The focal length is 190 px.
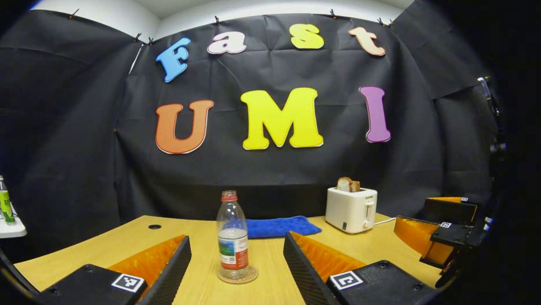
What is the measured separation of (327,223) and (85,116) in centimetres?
118.6

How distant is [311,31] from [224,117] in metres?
0.79

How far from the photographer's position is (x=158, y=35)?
3.016 ft

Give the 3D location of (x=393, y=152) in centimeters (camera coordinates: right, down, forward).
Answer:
(58.0, -0.8, 72.2)

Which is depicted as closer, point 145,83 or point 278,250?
point 278,250

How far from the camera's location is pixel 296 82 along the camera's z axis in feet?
2.56

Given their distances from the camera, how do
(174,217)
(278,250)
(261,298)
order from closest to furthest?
(261,298)
(278,250)
(174,217)

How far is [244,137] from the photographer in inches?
28.99

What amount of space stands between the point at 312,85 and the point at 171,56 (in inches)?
32.80

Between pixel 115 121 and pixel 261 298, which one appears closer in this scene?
pixel 261 298

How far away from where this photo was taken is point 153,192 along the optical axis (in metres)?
0.69

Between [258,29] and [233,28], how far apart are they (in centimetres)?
16.2

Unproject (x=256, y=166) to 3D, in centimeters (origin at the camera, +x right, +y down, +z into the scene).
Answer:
(-5.2, 6.2, 70.7)

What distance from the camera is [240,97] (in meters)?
0.78

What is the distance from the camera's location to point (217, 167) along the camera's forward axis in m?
0.71

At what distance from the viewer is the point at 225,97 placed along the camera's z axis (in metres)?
0.79

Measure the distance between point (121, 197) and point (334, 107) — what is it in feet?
3.65

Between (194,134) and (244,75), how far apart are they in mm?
392

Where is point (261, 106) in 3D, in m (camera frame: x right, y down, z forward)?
(-0.033, -0.219, 0.756)

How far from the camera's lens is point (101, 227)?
0.51 metres

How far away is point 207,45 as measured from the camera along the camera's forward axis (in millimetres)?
859

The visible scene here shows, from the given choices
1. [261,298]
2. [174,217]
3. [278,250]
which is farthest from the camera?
[174,217]

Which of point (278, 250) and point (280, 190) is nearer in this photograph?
point (278, 250)
